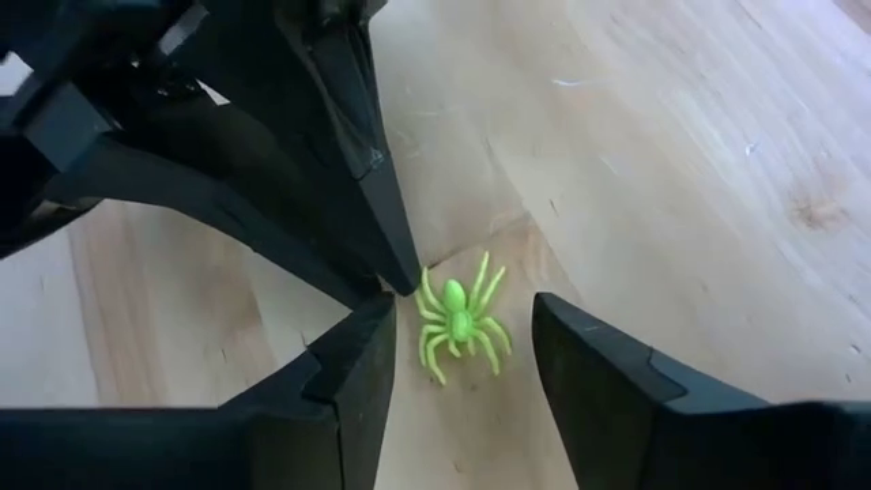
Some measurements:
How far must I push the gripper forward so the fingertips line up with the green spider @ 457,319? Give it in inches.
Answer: 0.3 in
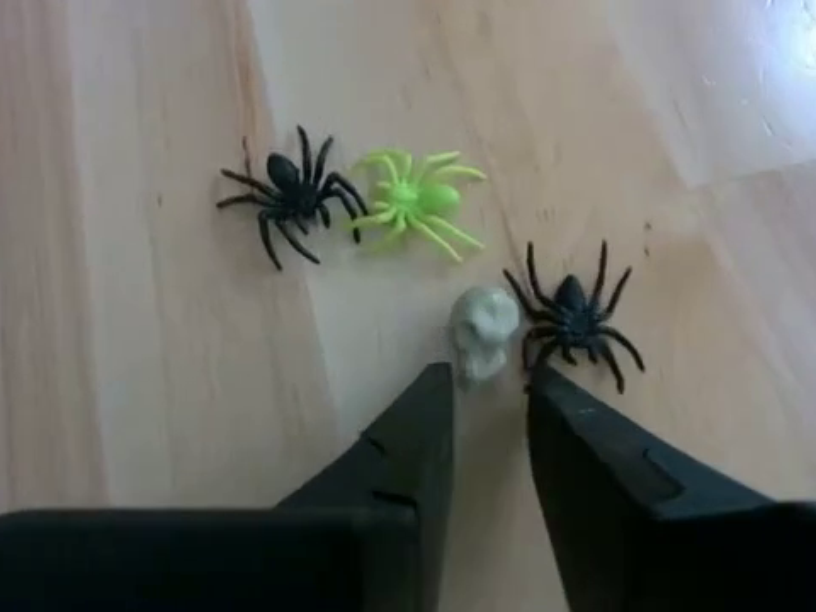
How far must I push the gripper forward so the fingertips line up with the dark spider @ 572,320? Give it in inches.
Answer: 0.5 in
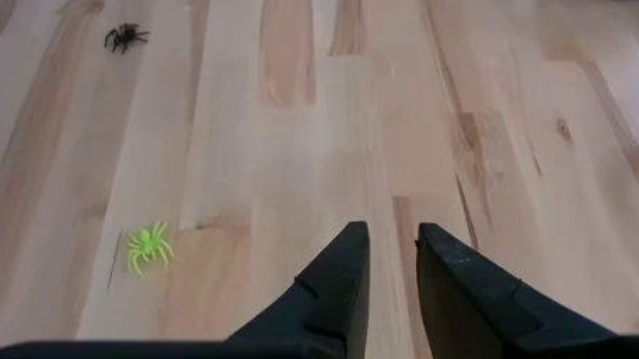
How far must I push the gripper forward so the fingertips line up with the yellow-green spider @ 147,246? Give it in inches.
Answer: 5.5 in
